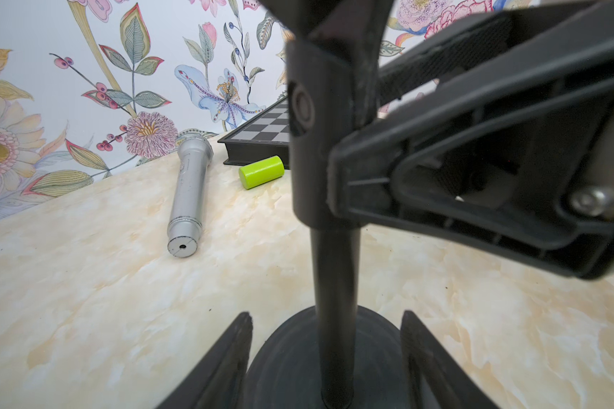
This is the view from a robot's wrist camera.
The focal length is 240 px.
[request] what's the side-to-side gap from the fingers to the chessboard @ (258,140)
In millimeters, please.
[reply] left: 111 mm
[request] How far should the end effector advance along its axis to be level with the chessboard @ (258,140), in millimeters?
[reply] approximately 316 mm
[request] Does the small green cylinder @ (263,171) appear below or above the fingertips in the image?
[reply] above
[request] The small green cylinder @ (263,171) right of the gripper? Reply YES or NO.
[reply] NO
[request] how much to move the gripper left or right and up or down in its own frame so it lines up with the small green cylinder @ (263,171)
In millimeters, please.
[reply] left: 89 mm / down: 40 mm
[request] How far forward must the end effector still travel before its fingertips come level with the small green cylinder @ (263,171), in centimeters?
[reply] approximately 24.5 cm
